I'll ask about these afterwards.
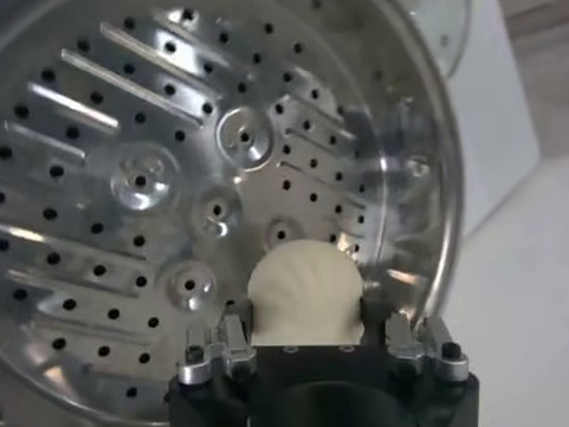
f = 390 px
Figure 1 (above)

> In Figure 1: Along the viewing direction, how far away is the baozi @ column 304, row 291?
Somewhere near 231mm.
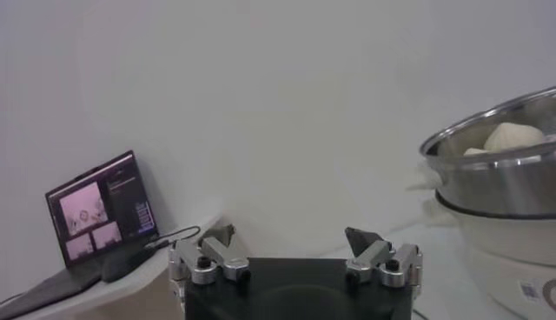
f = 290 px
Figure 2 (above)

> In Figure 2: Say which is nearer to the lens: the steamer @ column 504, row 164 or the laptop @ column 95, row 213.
The nearer one is the steamer.
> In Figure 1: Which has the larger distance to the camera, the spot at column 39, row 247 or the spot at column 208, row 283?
The spot at column 208, row 283 is deeper.
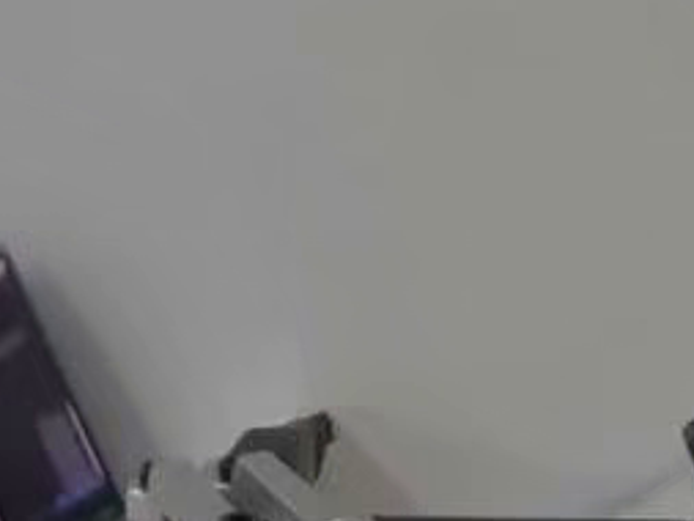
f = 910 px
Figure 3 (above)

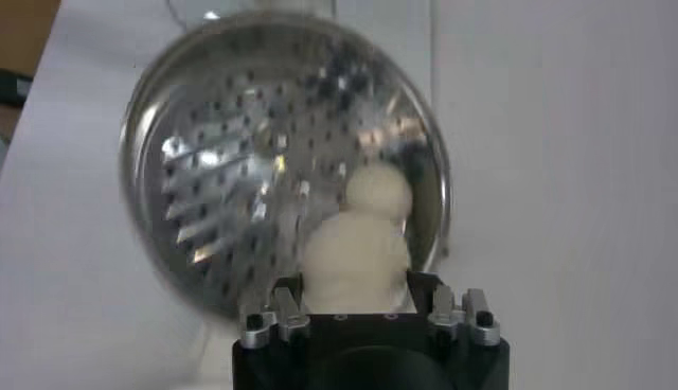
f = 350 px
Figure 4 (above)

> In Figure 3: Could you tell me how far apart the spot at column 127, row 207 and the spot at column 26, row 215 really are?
Around 100mm.
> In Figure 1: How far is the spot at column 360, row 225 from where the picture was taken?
Its depth is about 302mm.
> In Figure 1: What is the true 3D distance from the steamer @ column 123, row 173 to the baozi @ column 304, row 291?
Around 126mm, point to point.
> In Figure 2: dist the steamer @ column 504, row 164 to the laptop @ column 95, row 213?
Straight line: 961mm.
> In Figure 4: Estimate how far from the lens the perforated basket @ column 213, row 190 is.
The depth is 331mm.
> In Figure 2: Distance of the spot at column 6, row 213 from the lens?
940mm.
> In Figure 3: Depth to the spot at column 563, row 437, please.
That's 722mm.
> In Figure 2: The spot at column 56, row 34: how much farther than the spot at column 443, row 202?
It's 422mm deeper.
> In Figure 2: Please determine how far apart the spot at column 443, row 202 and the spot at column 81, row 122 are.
About 940mm.
